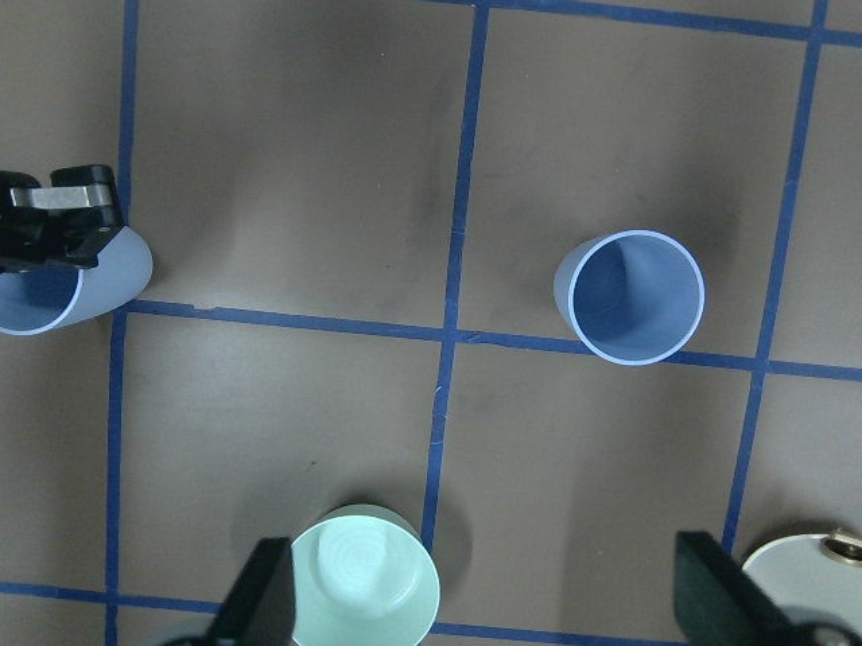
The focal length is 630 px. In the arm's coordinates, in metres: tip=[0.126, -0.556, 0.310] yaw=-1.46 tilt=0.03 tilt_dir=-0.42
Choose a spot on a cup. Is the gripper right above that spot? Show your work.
Cup: at (629, 292)
Spot straight below the gripper: (448, 368)
Gap right in the image ≈ 0.133 m
Gap up in the image ≈ 0.055 m
Image right, in the arm's axes = (cos(yaw), sin(yaw)) = (cos(-1.46), sin(-1.46)) = (0.111, -0.994)
Image up, in the arm's axes = (-sin(yaw), cos(yaw)) = (0.994, 0.111)
Move = gap right × image right + gap up × image up = 0.133 × (0.111, -0.994) + 0.055 × (0.994, 0.111) = (0.069, -0.126) m
New position = tip + move = (0.126, -0.556) + (0.069, -0.126) = (0.195, -0.682) m
Distance to move = √(0.069² + (-0.126)²) = 0.144 m
Lined up (within 0.02 m)? 0.144 ≥ 0.02, so no
